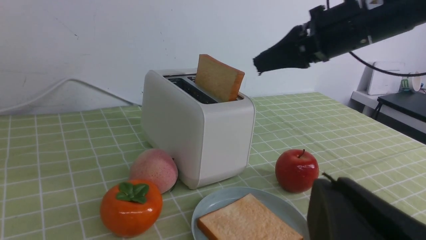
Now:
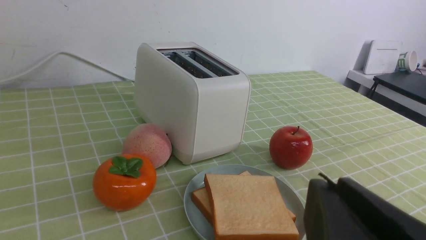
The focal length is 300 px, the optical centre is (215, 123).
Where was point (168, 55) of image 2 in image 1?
[174, 81]
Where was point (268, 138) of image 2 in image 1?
[274, 161]
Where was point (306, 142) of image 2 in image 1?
[312, 166]
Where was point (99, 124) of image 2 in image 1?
[106, 149]
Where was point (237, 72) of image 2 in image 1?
[242, 97]
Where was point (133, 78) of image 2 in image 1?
[140, 102]
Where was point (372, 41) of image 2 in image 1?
[374, 62]
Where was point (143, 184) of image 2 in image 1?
[150, 210]
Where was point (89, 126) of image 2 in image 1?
[97, 151]
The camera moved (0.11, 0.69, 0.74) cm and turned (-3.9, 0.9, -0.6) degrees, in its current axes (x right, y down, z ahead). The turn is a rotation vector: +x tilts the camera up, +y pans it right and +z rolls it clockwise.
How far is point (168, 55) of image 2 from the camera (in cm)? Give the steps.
Match in image 1: (174, 81)
Lens distortion: small
Corrected for the turn = (174, 81) rotated by (3.9, -0.9, 0.6) degrees = (169, 59)
Parallax in y = 59 − 55 = 4 px, too small to triangulate
Depth ≈ 55.5 cm
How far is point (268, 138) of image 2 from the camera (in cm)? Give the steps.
Match in image 1: (274, 161)
Lens distortion: small
Corrected for the turn = (274, 161) rotated by (3.9, -0.9, 0.6) degrees = (268, 141)
Parallax in y = 141 − 138 = 3 px, too small to triangulate
Depth ≈ 68.0 cm
